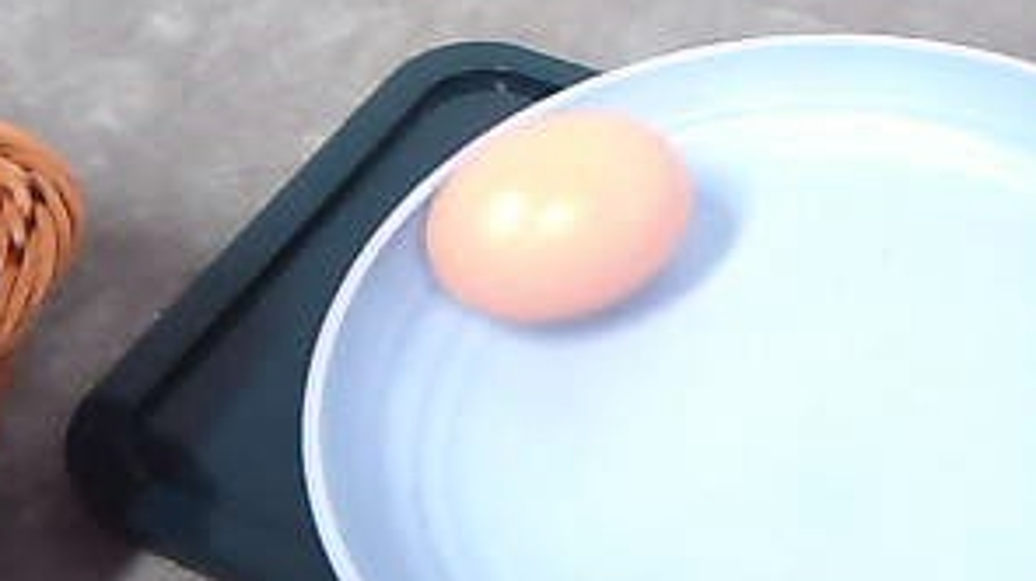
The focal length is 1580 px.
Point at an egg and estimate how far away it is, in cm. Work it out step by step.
Pixel: (558, 215)
Endpoints: (425, 246), (696, 192)
Apparent span = sqrt((696 - 425)^2 + (246 - 192)^2) = 276 px
Physical span ≈ 5.9 cm
Distance from the camera = focal length * physical span / apparent span = 1580 * 5.9 / 276 = 33.8 cm
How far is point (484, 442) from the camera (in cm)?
32.4
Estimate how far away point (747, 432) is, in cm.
32.6
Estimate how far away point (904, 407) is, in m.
0.327
